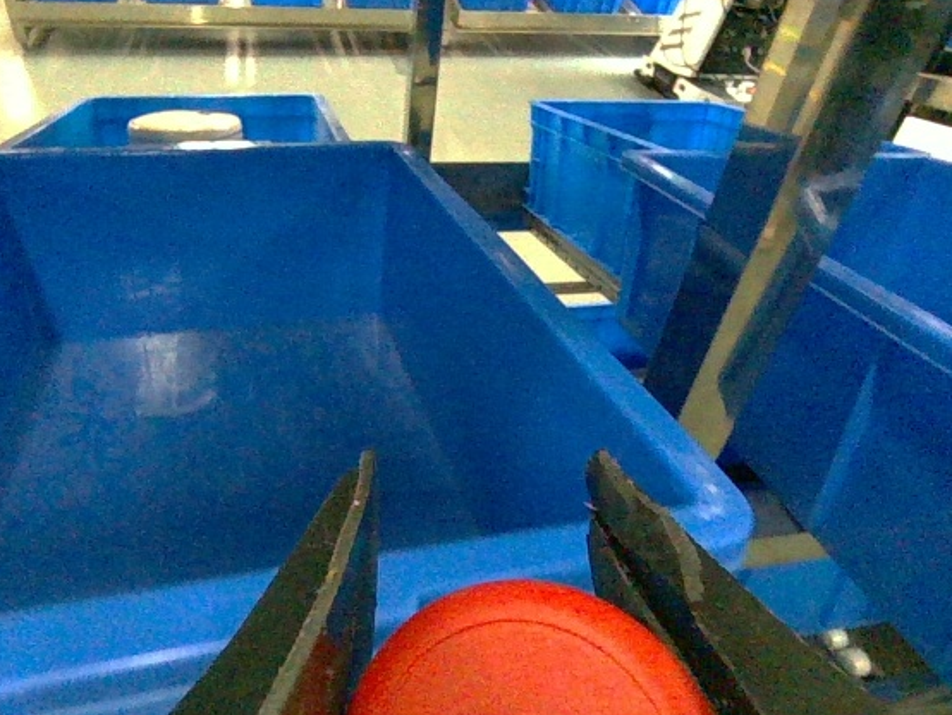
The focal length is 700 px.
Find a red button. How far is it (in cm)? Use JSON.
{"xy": [531, 669], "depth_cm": 6.5}
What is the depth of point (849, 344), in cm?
39.6
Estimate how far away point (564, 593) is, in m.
0.07
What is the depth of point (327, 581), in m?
0.07
